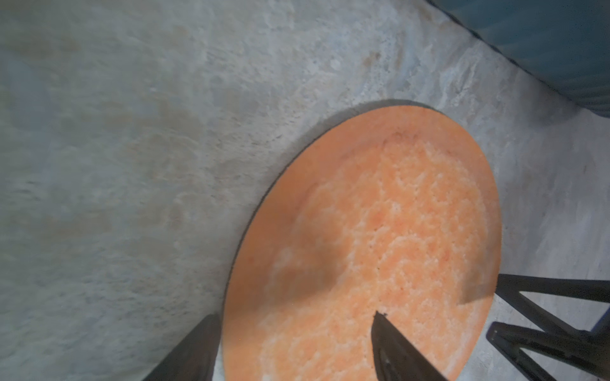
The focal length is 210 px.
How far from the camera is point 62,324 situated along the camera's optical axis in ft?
0.243

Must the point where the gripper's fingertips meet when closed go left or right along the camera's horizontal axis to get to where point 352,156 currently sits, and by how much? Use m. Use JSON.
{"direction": "right", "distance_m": 0.027}

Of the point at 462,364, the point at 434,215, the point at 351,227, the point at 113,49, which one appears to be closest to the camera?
the point at 113,49

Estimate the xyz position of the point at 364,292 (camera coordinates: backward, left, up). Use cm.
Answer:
(-12.4, -3.8, -5.3)

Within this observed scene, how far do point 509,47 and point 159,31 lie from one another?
0.183 meters

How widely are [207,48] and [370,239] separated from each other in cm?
11.3

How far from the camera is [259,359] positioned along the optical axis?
0.104 metres

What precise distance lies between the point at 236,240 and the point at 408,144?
0.105 m

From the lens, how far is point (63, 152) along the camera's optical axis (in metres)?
0.068

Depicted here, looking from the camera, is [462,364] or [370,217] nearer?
[370,217]

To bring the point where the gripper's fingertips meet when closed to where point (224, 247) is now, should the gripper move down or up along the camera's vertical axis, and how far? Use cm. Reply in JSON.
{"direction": "up", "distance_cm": 3.0}

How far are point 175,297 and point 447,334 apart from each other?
0.193 m

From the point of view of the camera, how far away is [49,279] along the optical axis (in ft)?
0.233

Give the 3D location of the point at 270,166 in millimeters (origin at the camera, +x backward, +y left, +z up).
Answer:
(-95, 13, 12)

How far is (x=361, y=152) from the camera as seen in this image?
0.110 metres

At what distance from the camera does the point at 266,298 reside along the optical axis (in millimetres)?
101

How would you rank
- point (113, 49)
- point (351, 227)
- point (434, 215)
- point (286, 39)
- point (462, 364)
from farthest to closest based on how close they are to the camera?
point (462, 364), point (434, 215), point (351, 227), point (286, 39), point (113, 49)

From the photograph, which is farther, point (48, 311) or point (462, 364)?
point (462, 364)

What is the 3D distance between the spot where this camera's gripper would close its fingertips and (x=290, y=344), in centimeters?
2.6

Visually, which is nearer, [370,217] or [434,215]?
[370,217]

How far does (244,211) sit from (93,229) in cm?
5.1

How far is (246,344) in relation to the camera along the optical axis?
3.97 inches

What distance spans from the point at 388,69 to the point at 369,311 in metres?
0.128

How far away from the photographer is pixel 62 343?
0.075 meters

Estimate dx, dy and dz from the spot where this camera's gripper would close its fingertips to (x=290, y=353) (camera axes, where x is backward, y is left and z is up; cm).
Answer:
(-1.5, 0.4, -2.6)

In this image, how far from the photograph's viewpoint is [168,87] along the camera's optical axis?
0.252ft

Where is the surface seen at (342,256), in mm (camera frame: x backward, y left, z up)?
(-114, -24, -30)
